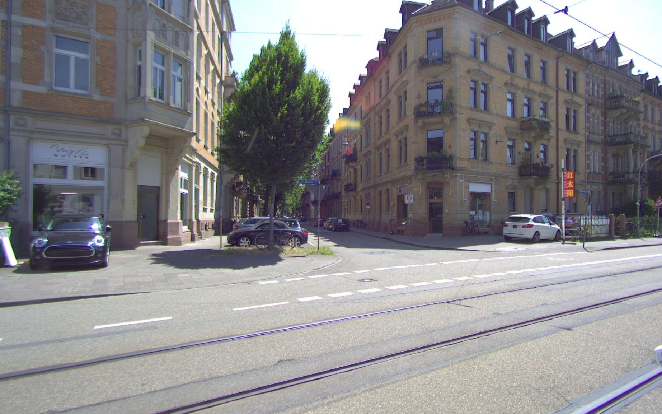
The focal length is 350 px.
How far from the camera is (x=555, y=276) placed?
26.2ft

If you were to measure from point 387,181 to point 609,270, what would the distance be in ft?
77.5

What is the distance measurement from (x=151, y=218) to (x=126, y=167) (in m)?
2.67

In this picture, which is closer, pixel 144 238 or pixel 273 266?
pixel 273 266

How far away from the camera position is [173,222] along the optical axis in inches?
664

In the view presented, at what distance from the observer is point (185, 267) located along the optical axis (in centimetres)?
930

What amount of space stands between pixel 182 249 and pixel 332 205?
50817 mm

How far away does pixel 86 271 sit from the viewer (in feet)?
27.2

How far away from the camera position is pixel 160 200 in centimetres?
1646

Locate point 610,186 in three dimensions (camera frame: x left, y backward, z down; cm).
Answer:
(-2916, -3701, -210)

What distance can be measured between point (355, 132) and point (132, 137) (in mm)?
32735

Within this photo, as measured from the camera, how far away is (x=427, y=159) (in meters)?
24.5

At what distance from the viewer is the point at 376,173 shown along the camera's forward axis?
35.4m

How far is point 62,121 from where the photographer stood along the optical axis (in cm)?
1358

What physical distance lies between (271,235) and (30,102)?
10059mm

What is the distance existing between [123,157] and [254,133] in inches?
225

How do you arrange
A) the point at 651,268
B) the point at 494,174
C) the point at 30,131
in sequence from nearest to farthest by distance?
the point at 651,268 → the point at 30,131 → the point at 494,174

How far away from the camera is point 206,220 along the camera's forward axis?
82.4ft

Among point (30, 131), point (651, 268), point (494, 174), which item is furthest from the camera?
point (494, 174)

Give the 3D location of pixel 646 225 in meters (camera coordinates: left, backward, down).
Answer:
(-24.33, -27.35, 1.40)

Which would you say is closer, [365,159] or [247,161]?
[247,161]

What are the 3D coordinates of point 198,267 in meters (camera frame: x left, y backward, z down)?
(3.53, -9.39, 1.54)

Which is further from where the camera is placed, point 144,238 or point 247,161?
point 144,238
